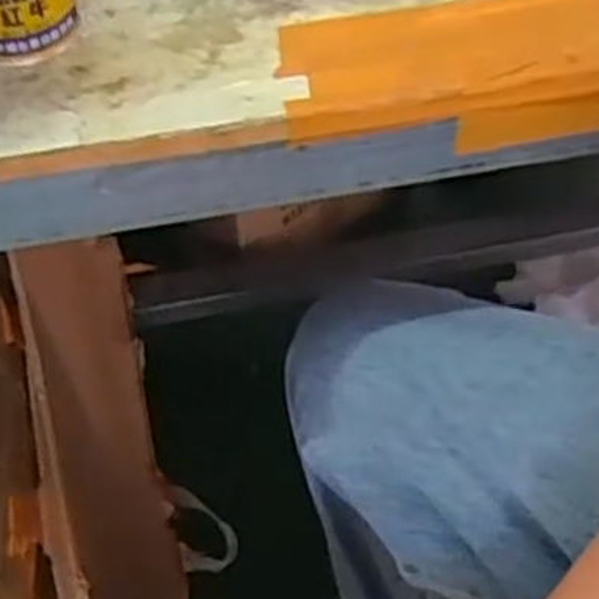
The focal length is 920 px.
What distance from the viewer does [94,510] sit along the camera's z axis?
0.952 meters

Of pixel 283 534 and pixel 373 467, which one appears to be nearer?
pixel 373 467

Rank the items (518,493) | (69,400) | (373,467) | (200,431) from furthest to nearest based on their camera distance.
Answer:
(200,431)
(69,400)
(373,467)
(518,493)

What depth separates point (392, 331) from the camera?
1.706ft

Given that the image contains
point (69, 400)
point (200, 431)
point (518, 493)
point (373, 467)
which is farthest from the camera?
point (200, 431)

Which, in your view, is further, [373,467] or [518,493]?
[373,467]

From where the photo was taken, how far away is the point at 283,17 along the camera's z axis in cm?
52.4

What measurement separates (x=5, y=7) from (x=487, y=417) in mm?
325

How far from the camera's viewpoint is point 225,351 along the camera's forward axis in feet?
3.682

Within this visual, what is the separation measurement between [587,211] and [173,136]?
783 mm

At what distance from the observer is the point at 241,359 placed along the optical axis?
112.5 cm

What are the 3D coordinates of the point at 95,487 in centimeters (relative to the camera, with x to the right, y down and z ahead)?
(-21.7, 20.1, 96.1)

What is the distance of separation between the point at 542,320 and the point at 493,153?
9.9cm

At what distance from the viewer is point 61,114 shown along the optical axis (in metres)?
0.475

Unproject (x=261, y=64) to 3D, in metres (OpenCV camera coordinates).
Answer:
(-0.020, -0.123, 0.499)

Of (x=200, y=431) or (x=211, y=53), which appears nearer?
(x=211, y=53)

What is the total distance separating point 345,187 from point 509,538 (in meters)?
0.214

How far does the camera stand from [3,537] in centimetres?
64.8

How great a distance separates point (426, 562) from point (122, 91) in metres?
0.308

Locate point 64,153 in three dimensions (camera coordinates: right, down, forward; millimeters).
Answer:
(-118, -72, 465)

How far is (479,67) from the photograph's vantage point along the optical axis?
0.488 m

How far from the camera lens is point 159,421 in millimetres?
1092

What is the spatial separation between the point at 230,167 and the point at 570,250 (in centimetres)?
77.4
